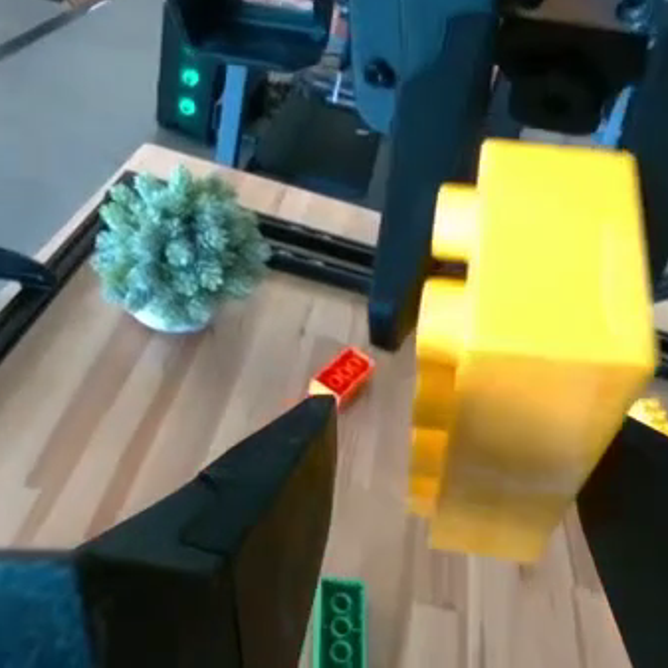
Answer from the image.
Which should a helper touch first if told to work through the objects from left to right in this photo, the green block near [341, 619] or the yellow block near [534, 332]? the green block
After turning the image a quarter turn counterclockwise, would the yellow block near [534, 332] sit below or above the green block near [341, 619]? above
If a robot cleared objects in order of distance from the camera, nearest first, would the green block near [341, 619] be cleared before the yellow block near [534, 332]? no
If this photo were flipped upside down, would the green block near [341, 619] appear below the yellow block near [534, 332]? no
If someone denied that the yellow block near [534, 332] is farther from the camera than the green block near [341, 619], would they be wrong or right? right
